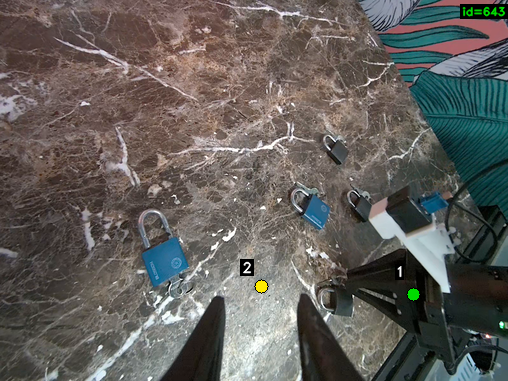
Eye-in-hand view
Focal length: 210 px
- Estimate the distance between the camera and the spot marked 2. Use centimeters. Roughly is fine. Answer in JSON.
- {"estimate_cm": 27}
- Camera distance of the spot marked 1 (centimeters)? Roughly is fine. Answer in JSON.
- {"estimate_cm": 22}
